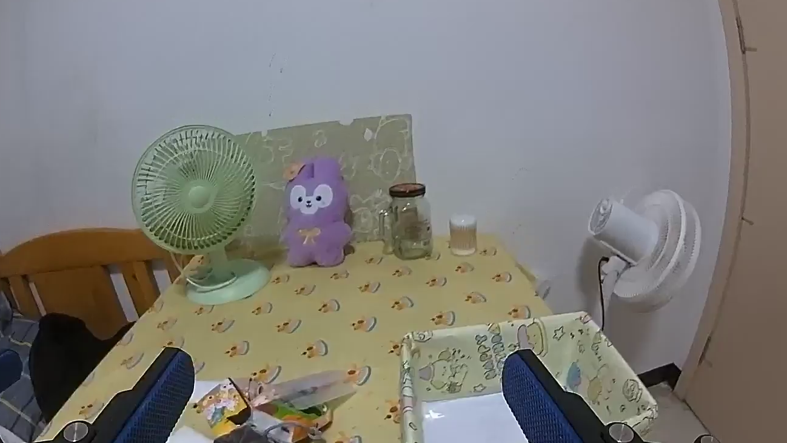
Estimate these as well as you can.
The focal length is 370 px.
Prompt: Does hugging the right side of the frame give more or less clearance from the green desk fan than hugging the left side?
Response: more

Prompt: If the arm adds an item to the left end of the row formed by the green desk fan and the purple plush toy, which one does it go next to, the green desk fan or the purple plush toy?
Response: the green desk fan

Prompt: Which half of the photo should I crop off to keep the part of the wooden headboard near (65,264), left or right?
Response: right

